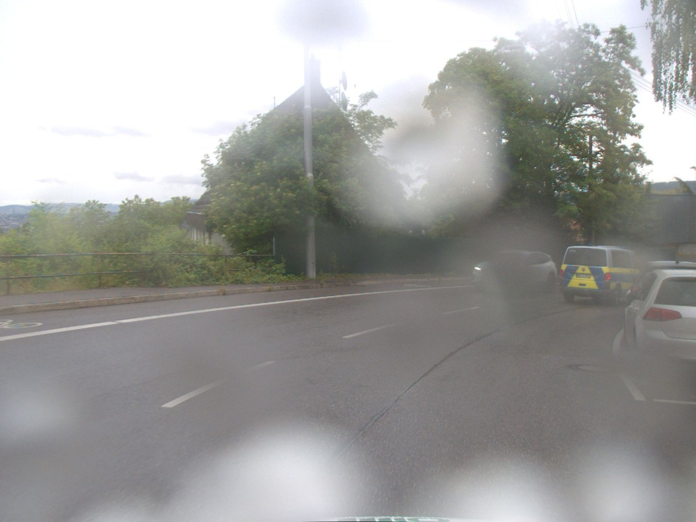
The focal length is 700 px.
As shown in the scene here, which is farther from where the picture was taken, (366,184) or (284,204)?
(366,184)

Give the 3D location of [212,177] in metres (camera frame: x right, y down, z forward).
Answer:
(-5.30, -3.11, 27.61)

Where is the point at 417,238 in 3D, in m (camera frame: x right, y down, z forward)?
(3.33, -1.02, 33.40)

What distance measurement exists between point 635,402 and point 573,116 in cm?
3773

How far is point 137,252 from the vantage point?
19486 millimetres

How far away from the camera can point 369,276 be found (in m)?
29.5

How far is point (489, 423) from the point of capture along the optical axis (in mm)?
6554

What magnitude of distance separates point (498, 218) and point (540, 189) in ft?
15.4

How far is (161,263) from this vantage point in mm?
19217

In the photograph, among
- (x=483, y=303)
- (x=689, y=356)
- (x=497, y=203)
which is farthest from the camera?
(x=497, y=203)

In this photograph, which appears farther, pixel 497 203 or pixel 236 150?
pixel 497 203

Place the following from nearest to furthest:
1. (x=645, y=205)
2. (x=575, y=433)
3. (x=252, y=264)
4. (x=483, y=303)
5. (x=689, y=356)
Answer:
(x=575, y=433)
(x=689, y=356)
(x=483, y=303)
(x=252, y=264)
(x=645, y=205)

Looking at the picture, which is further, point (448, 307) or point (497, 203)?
point (497, 203)

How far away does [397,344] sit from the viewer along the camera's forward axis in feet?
38.4

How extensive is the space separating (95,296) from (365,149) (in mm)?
14843

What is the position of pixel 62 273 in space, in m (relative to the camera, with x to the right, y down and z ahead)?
(-7.44, 0.32, 18.40)

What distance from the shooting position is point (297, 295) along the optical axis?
20587 millimetres

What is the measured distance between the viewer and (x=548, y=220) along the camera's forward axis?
135ft

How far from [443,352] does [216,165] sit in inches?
784

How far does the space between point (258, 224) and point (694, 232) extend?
1652 inches

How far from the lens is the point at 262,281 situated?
2324 cm

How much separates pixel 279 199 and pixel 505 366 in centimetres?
1619

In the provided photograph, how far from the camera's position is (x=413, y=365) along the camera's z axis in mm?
9806
